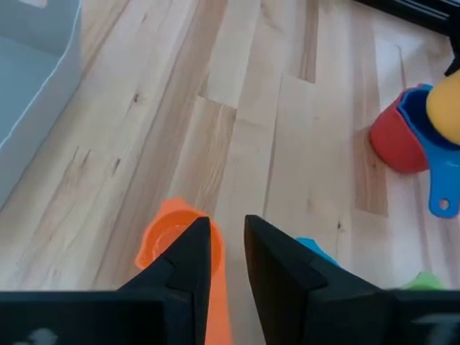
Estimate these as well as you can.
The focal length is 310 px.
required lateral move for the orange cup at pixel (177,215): Left
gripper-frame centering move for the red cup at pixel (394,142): Right: 19.3 centimeters and down: 2.1 centimeters
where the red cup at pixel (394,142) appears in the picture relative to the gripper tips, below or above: Above
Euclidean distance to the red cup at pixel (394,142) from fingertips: 29.1 centimeters
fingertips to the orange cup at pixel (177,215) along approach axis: 11.5 centimeters
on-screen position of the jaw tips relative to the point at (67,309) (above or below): Above
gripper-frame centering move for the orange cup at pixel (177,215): Left: 2.6 centimeters and down: 5.3 centimeters
